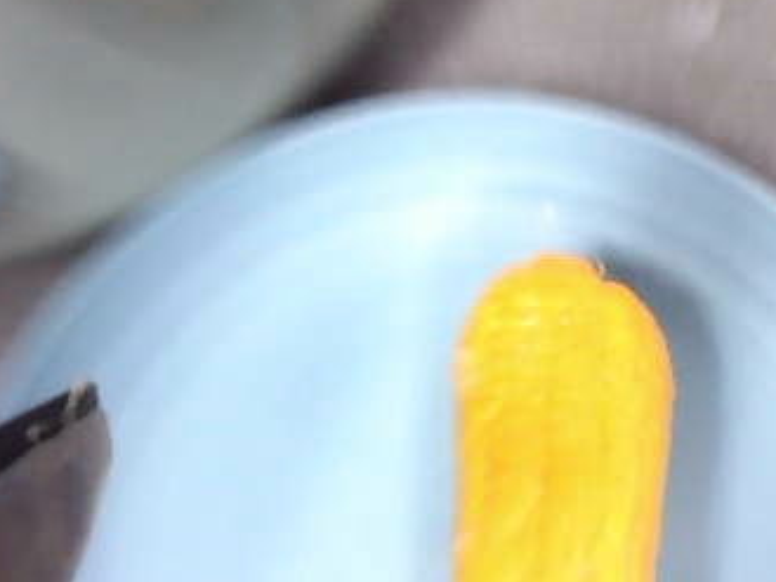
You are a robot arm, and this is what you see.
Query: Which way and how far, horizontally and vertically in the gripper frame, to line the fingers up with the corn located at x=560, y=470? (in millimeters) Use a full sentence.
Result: In the gripper's frame, pointing the fingers straight at the corn located at x=560, y=470 calls for a shift of 14 mm right and 38 mm down.
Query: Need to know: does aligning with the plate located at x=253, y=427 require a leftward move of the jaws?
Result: yep
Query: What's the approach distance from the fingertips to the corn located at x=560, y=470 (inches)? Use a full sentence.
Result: To be level with the corn located at x=560, y=470, the gripper must still advance 1.6 in.
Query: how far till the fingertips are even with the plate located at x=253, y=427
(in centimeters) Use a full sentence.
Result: Along the tool axis, the plate located at x=253, y=427 sits beyond the tool tip by 8.7 cm.
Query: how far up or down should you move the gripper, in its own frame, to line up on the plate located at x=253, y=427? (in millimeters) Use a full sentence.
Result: The gripper's vertical error to the plate located at x=253, y=427, expressed in its own frame, is 58 mm down.
